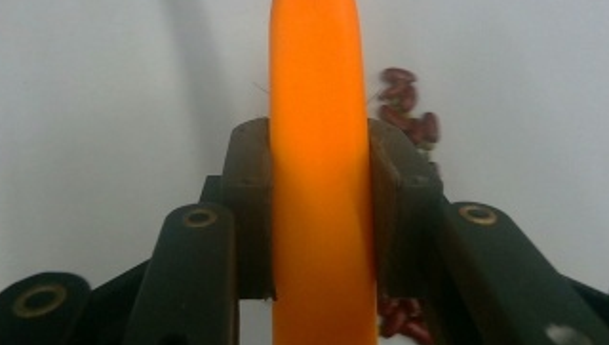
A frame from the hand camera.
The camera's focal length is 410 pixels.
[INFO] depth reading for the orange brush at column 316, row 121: 0.080 meters
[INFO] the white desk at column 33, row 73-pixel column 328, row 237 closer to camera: pixel column 328, row 237
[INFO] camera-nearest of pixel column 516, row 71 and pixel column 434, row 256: pixel column 434, row 256
